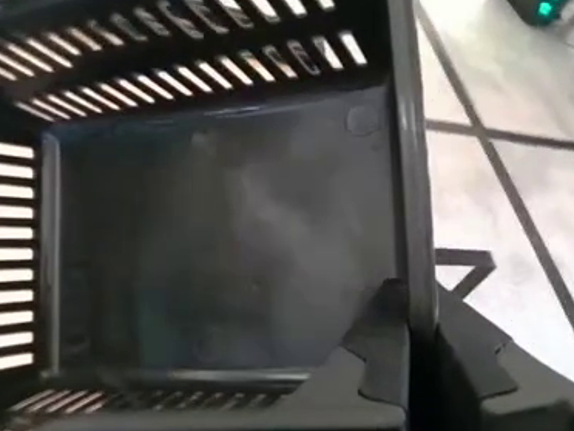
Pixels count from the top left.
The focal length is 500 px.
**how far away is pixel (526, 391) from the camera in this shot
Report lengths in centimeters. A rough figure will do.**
6

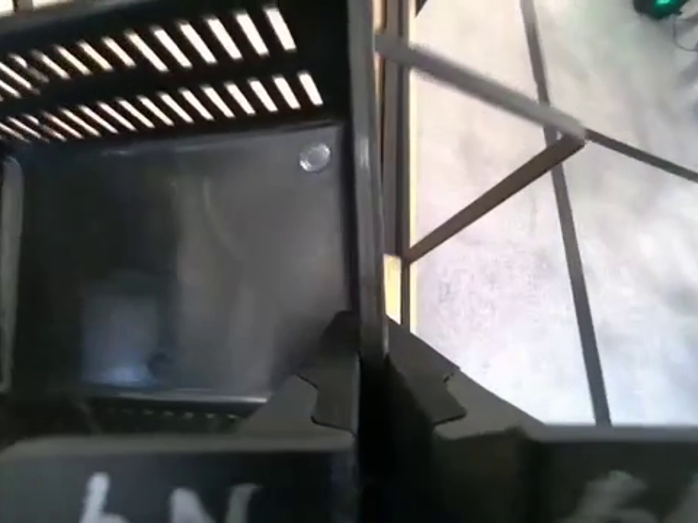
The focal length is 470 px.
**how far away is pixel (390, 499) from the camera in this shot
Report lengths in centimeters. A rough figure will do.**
8

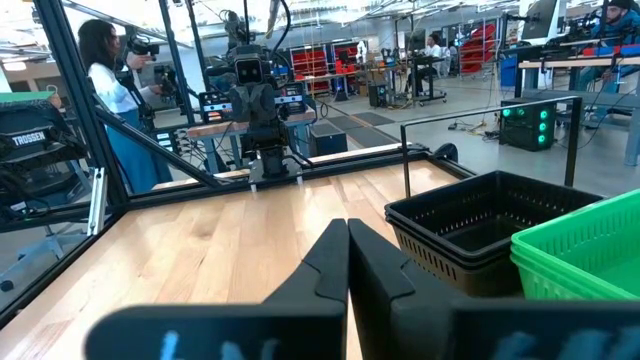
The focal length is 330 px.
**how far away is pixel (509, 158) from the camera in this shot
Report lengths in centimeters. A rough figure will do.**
315

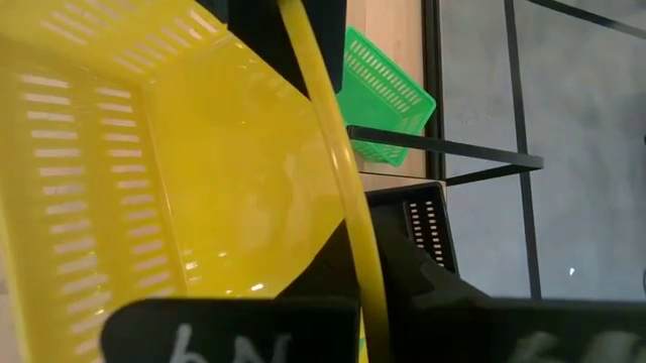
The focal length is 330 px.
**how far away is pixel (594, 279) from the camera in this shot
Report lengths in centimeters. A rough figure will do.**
165

